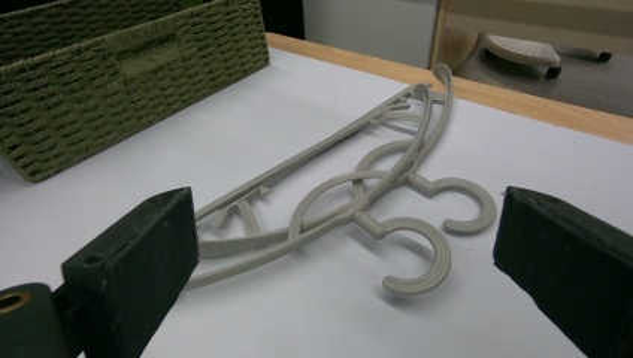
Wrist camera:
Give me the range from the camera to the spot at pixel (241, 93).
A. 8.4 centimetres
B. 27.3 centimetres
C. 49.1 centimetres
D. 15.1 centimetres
C. 49.1 centimetres
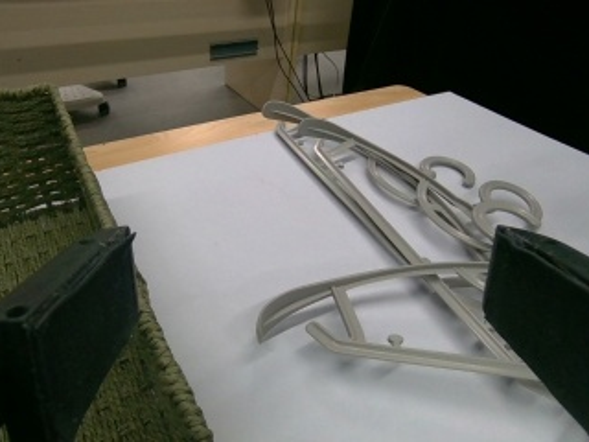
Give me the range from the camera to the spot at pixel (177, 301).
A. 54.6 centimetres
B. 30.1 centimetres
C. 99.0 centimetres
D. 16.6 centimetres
B. 30.1 centimetres
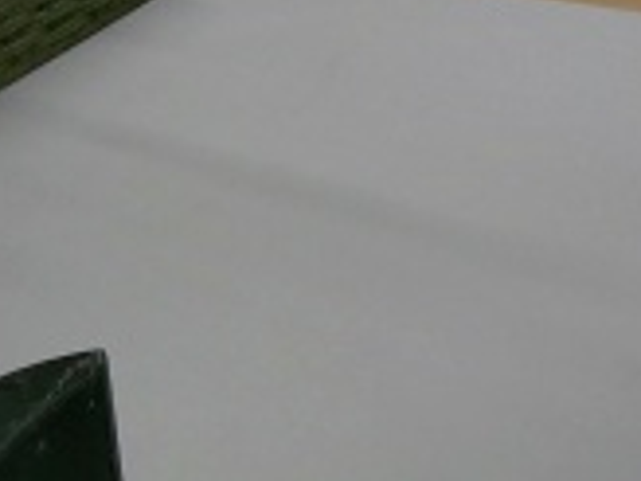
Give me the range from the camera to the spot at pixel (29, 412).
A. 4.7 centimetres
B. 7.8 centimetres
B. 7.8 centimetres
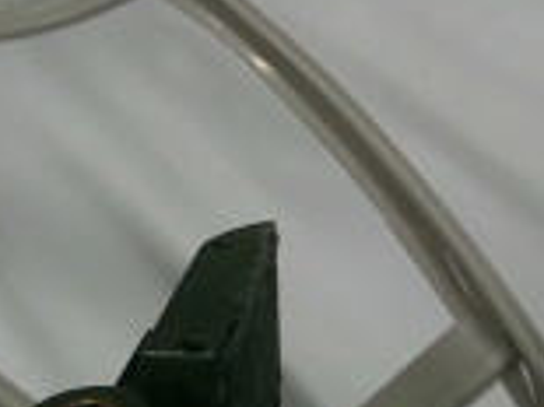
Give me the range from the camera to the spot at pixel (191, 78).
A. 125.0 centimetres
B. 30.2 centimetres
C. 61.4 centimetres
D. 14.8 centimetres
B. 30.2 centimetres
